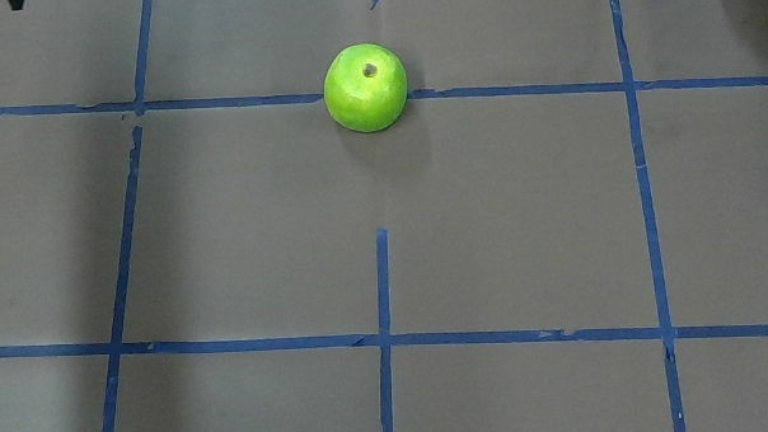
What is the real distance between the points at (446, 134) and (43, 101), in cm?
40.9
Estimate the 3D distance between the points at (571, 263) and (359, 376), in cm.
21.6
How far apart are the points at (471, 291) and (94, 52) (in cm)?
45.3
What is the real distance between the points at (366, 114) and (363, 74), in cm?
3.8
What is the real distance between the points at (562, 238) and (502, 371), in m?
0.13
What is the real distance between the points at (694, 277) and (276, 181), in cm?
39.4
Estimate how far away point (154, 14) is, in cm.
93.9
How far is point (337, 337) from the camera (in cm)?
79.1
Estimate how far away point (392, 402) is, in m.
0.77
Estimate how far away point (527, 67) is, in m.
0.89
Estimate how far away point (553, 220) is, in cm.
82.5
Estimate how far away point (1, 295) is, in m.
0.82
